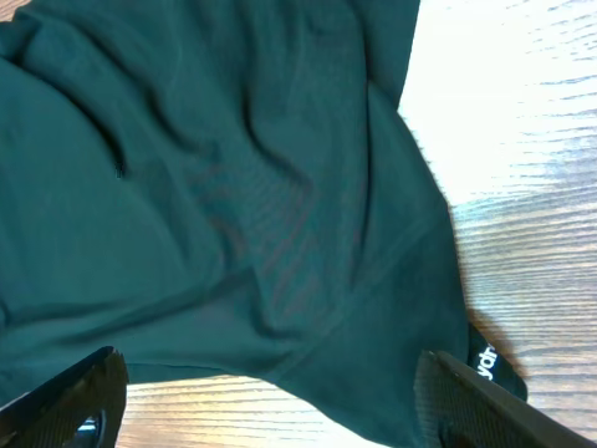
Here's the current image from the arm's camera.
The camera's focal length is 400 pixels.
Query: What's the depth to the black T-shirt at x=198, y=187?
A. 63.0 centimetres
B. 124.6 centimetres
C. 16.1 centimetres
D. 31.8 centimetres
Result: D
Query: What's the depth to the spot at x=381, y=45?
A. 39.1 centimetres
B. 58.5 centimetres
C. 26.1 centimetres
Result: C
Query: What's the depth to the spot at x=535, y=387?
A. 25.7 centimetres
B. 17.3 centimetres
Result: A
